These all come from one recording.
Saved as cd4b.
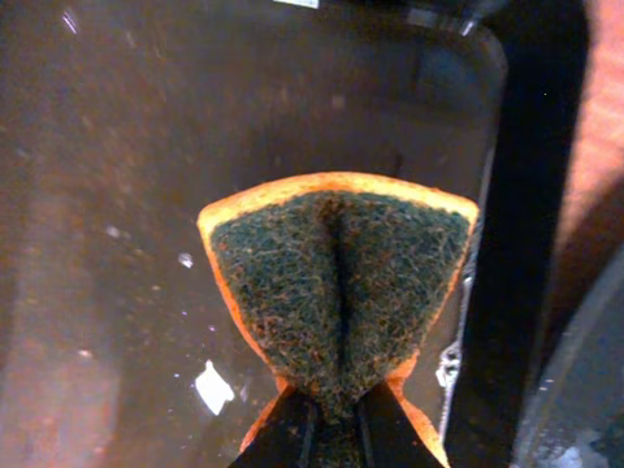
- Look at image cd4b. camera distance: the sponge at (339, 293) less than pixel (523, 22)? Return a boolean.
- true
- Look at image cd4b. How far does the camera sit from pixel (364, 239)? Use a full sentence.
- From where the picture was taken, pixel (364, 239) is about 0.084 meters away.
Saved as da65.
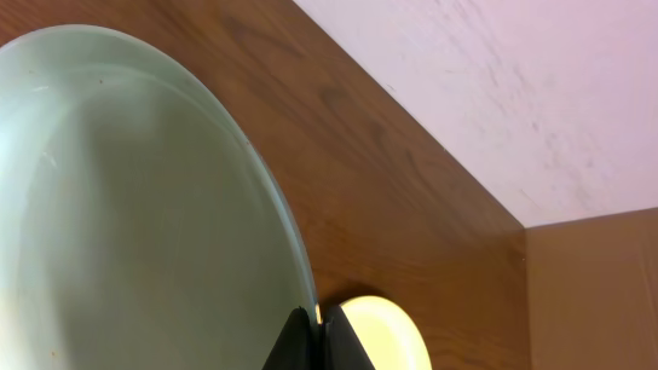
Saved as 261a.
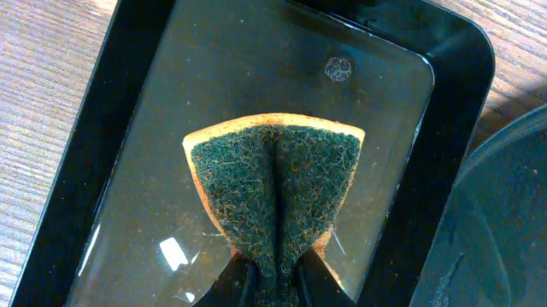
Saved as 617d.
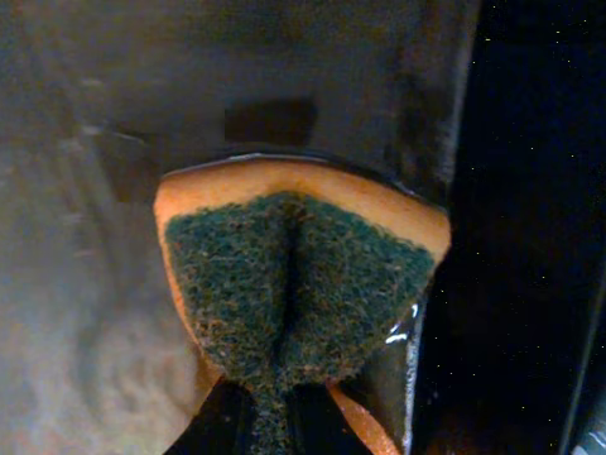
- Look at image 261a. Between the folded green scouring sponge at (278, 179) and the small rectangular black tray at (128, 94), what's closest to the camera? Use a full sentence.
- Comparing the folded green scouring sponge at (278, 179) with the small rectangular black tray at (128, 94), the nearer to the camera is the folded green scouring sponge.
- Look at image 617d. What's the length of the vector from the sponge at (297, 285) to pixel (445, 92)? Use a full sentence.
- Taking depth into account, the sponge at (297, 285) and pixel (445, 92) are 0.051 meters apart.
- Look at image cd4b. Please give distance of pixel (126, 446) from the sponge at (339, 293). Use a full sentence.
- The straight-line distance between pixel (126, 446) and the sponge at (339, 293) is 0.115 meters.
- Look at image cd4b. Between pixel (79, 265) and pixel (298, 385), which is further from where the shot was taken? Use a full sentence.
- Out of pixel (298, 385) and pixel (79, 265), the one further from the camera is pixel (79, 265).
